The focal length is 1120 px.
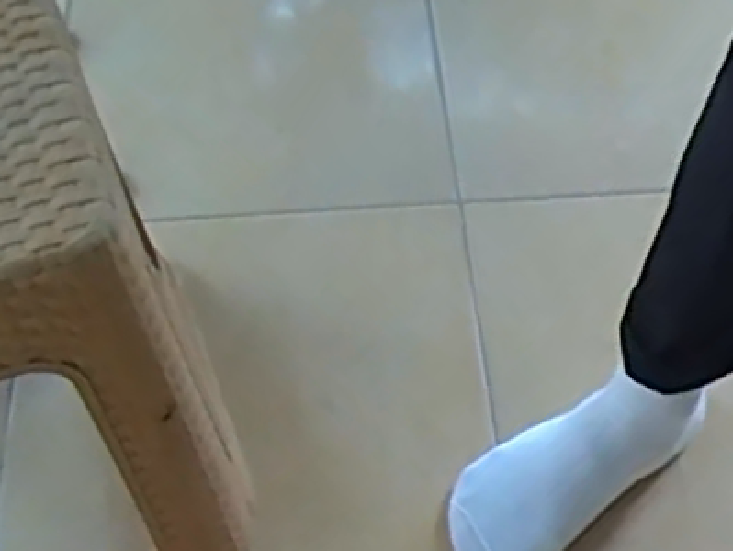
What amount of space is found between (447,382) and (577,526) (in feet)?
0.566

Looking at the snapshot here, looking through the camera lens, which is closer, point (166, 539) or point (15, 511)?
point (166, 539)

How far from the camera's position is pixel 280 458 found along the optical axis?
2.988ft

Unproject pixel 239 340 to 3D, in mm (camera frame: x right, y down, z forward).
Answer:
(-110, 57, 965)

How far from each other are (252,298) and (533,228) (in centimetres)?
26.2

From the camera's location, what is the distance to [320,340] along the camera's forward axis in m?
0.980

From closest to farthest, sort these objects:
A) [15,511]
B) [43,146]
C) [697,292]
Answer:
1. [43,146]
2. [697,292]
3. [15,511]

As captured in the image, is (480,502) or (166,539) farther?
(480,502)

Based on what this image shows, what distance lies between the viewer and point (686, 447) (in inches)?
34.96

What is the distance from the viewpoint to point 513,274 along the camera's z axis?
3.280ft

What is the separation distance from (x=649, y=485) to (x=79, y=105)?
20.42 inches

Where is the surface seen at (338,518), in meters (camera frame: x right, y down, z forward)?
(-0.022, 0.193, 0.875)

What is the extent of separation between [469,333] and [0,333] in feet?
1.595

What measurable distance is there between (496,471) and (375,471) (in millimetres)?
100

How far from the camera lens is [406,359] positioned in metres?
0.964

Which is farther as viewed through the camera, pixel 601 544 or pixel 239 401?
pixel 239 401

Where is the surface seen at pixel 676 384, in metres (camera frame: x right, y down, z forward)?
(0.215, 0.077, 0.794)

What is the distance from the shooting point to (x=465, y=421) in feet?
3.036

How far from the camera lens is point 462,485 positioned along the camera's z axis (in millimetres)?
870

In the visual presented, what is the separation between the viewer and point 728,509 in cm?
87.1

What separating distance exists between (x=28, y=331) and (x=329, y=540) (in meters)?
0.359

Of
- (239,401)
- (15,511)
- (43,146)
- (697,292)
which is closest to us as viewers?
(43,146)

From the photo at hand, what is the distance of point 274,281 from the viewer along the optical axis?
3.340 feet
